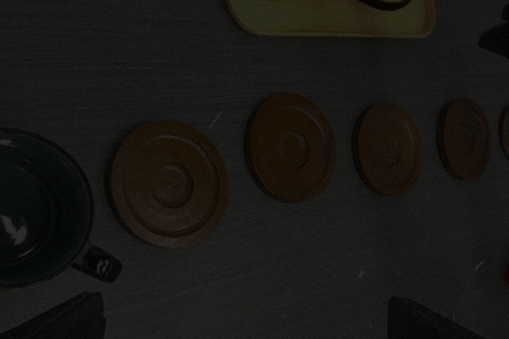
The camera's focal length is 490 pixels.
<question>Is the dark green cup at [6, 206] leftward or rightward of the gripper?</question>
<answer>Left</answer>
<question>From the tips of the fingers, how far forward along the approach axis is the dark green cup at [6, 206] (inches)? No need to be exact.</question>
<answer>Approx. 6 in</answer>
